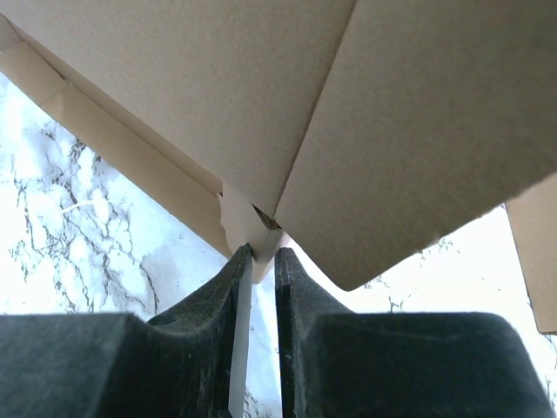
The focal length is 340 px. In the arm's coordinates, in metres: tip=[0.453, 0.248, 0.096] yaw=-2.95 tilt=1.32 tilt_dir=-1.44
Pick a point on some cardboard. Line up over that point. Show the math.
Cardboard: at (533, 212)
Spot straight below the gripper: (264, 252)
Error right in the image ≈ 0.222 m
Error up in the image ≈ 0.060 m
Image right, in the arm's axes = (cos(yaw), sin(yaw)) = (cos(-2.95), sin(-2.95)) = (-0.982, -0.190)
Image up, in the arm's axes = (-sin(yaw), cos(yaw)) = (0.190, -0.982)
Move = error right * image right + error up * image up = 0.222 * (-0.982, -0.190) + 0.060 * (0.190, -0.982) = (-0.207, -0.101) m
New position = tip + move = (0.453, 0.248) + (-0.207, -0.101) = (0.246, 0.147) m
Length of the move = sqrt((-0.207)^2 + (-0.101)^2) = 0.230 m
Lined up already (within 0.02 m)? 0.230 >= 0.02, so no
